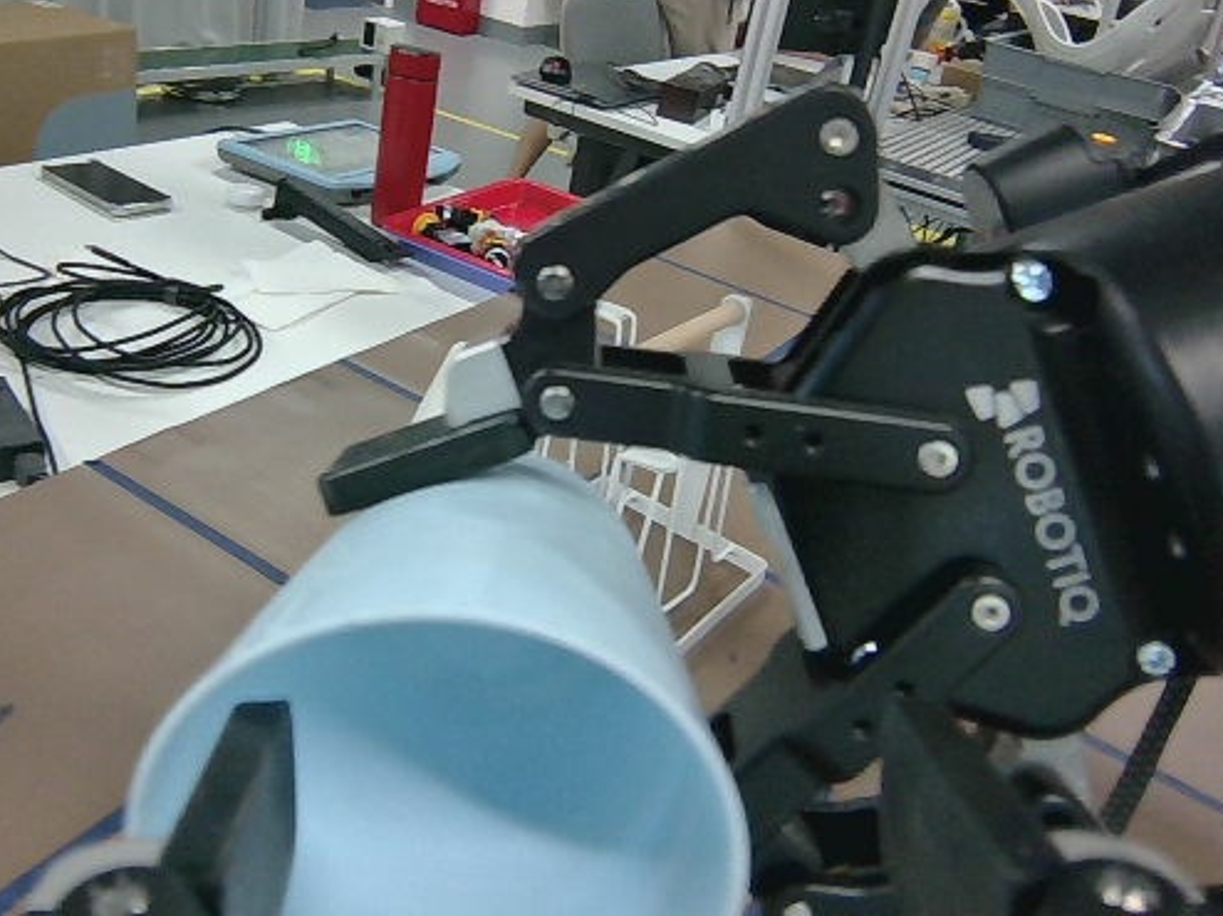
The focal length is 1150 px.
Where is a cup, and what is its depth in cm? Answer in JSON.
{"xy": [503, 753], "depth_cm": 18.1}
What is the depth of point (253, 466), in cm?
76.7
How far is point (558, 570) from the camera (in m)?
0.154
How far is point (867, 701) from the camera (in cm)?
18.2
